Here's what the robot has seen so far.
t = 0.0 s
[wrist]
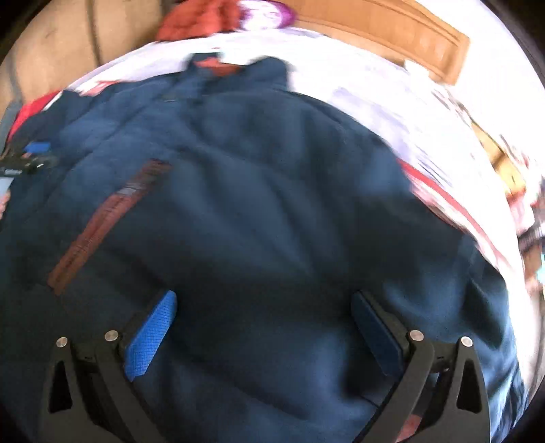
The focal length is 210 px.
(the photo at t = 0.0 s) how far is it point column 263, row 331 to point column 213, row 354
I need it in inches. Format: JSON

{"answer_in": 1.2}

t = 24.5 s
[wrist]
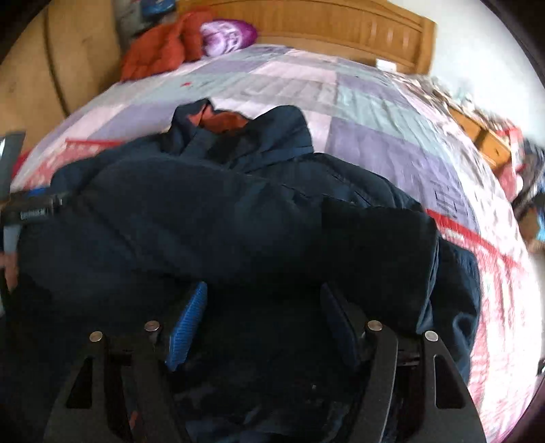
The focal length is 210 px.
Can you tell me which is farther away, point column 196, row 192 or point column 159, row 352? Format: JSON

{"answer": "point column 196, row 192"}

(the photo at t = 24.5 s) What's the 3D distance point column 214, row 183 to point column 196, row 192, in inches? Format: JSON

{"answer_in": 0.5}

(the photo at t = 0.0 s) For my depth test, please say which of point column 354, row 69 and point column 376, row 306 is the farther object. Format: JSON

{"answer": "point column 354, row 69"}

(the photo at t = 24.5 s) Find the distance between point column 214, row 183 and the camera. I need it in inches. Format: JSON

{"answer_in": 4.7}

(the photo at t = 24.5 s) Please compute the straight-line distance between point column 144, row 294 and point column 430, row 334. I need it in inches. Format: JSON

{"answer_in": 5.9}

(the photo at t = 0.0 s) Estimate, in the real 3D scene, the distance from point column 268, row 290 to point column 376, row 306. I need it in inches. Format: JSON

{"answer_in": 2.2}

